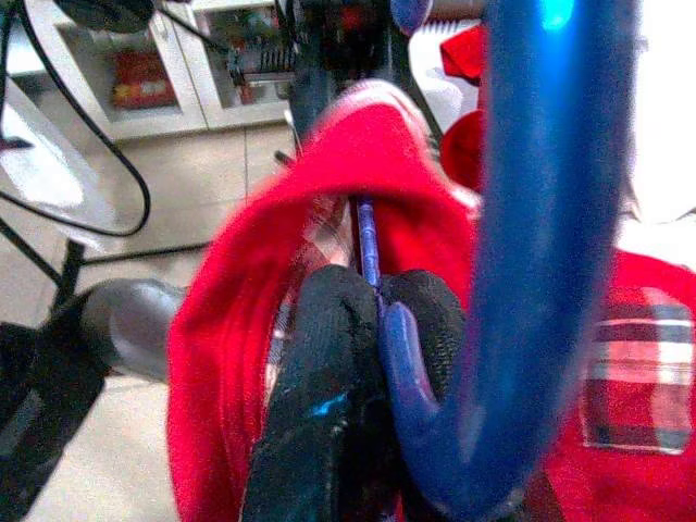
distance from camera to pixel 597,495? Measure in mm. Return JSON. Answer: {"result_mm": 223}
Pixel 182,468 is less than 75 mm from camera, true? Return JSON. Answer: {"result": false}
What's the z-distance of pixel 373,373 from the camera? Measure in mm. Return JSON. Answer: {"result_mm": 62}
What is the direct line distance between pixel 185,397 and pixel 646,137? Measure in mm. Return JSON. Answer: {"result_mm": 354}
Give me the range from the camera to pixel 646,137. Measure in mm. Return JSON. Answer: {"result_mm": 317}
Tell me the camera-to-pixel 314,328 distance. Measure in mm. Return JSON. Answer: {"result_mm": 67}
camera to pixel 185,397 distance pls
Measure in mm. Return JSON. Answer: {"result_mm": 111}
